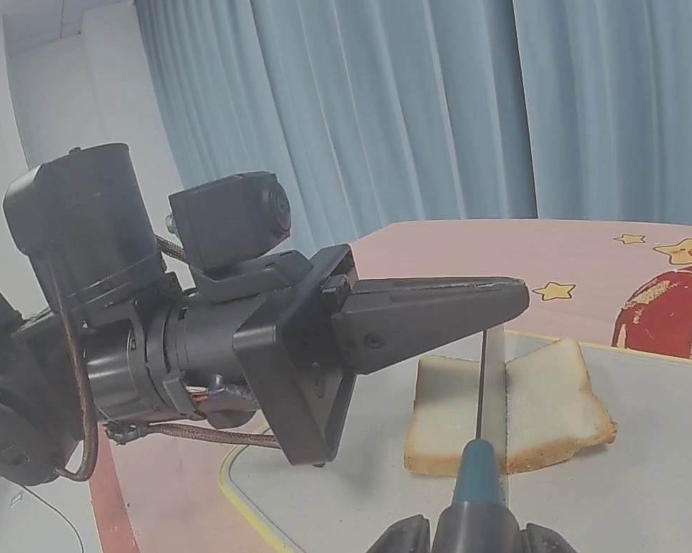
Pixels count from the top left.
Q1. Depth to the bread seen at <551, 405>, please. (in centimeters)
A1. I'd estimate 14.7 cm.

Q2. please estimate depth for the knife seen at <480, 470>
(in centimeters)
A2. Somewhere near 7.8 cm.

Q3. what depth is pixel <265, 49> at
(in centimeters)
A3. The camera is 167.5 cm from pixel <265, 49>.

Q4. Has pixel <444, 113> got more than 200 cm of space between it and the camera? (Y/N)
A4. N

